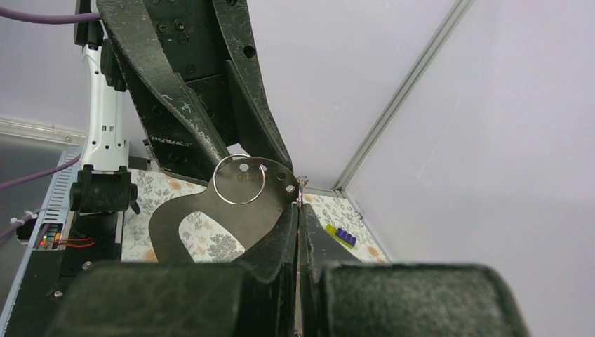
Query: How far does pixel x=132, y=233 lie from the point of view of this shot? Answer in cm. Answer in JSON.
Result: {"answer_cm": 57.9}
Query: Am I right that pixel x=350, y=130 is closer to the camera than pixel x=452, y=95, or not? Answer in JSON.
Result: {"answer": false}
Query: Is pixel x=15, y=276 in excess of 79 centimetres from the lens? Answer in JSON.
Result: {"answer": false}
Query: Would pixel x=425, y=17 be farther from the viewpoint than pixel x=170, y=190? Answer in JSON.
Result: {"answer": true}
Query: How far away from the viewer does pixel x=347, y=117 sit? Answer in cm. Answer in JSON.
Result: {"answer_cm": 97.9}
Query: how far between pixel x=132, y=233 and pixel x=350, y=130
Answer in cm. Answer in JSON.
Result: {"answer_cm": 70.7}
